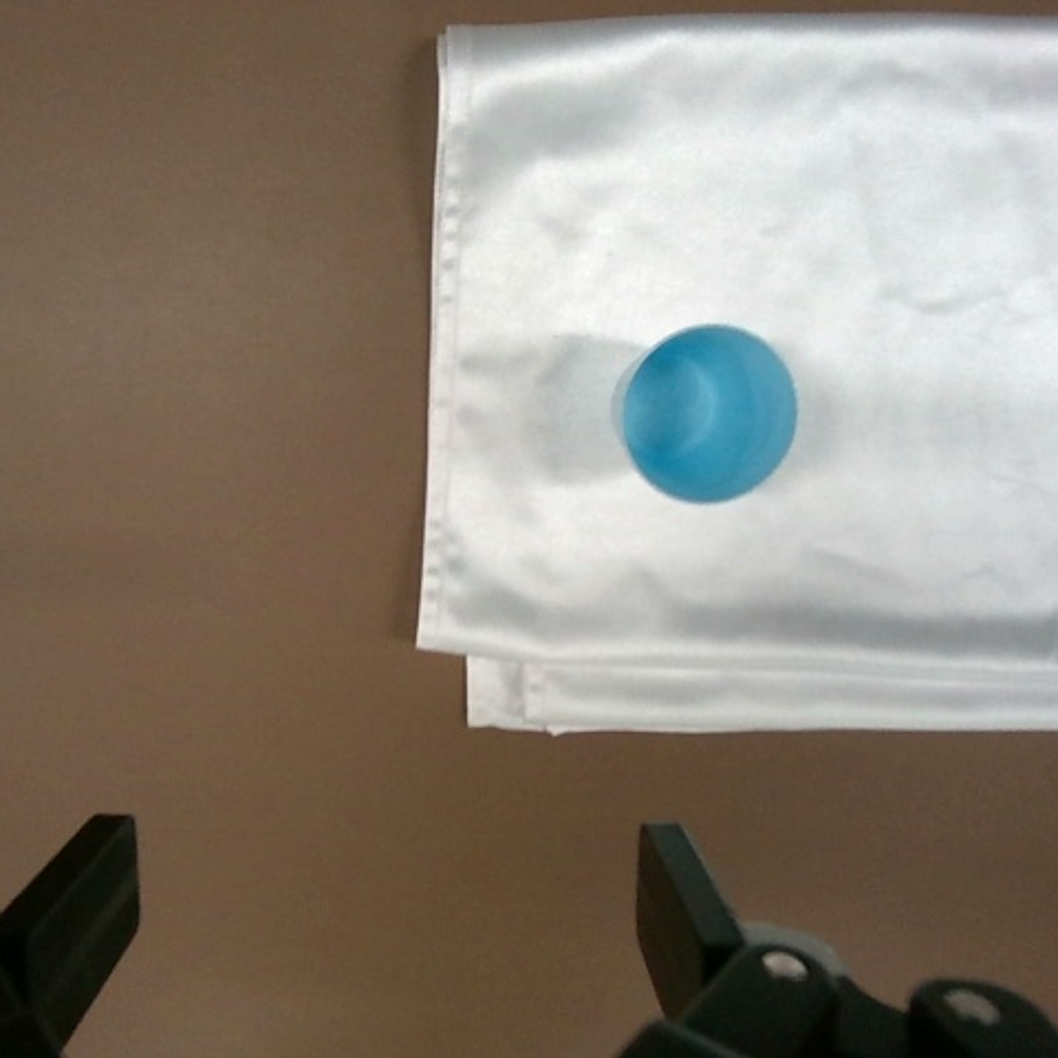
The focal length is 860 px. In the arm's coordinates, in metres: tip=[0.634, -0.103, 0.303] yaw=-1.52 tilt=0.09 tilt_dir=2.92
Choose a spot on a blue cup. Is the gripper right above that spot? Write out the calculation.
Blue cup: at (708, 402)
Going straight down, the gripper lands at: (437, 559)
Offset right in the image ≈ 0.138 m
Offset up in the image ≈ 0.081 m
Image right, in the arm's axes = (cos(yaw), sin(yaw)) = (cos(-1.52), sin(-1.52)) = (0.051, -0.999)
Image up, in the arm's axes = (-sin(yaw), cos(yaw)) = (0.999, 0.051)
Move = offset right × image right + offset up × image up = 0.138 × (0.051, -0.999) + 0.081 × (0.999, 0.051) = (0.088, -0.134) m
New position = tip + move = (0.634, -0.103) + (0.088, -0.134) = (0.722, -0.237) m
Distance to move = √(0.088² + (-0.134)²) = 0.160 m
Lined up (within 0.02 m)? 0.160 ≥ 0.02, so no
